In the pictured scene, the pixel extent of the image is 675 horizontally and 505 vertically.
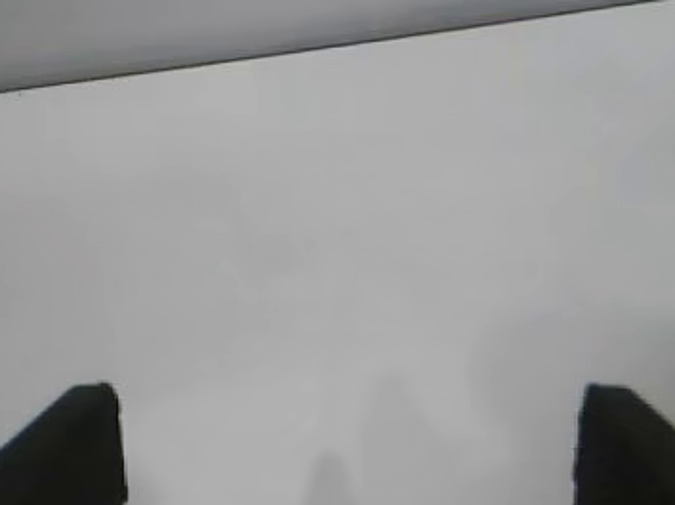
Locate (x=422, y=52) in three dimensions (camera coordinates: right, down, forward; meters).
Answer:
(0.027, -0.065, 0.316)

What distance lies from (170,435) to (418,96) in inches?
5.10

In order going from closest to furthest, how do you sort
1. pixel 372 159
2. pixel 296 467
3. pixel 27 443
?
pixel 27 443 → pixel 296 467 → pixel 372 159

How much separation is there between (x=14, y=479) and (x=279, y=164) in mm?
202

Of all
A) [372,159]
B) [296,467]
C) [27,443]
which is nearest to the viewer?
[27,443]

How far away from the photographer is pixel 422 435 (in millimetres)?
267

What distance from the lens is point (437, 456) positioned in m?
0.265

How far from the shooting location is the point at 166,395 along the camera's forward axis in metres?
0.260

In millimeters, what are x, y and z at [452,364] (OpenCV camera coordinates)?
(32, 31, 276)

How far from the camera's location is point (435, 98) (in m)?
0.310

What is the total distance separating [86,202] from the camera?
0.277 metres

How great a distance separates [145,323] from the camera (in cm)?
26.6

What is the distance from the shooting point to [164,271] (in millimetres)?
273

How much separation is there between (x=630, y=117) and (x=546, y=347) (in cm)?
8.8

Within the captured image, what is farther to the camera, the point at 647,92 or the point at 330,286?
the point at 647,92

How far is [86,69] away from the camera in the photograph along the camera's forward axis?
11.92 inches

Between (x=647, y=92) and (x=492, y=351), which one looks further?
(x=647, y=92)

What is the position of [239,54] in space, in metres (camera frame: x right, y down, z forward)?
(-0.032, -0.064, 0.317)

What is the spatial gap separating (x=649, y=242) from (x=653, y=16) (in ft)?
0.286

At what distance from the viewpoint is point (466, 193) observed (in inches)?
11.73

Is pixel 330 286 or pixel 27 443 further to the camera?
pixel 330 286
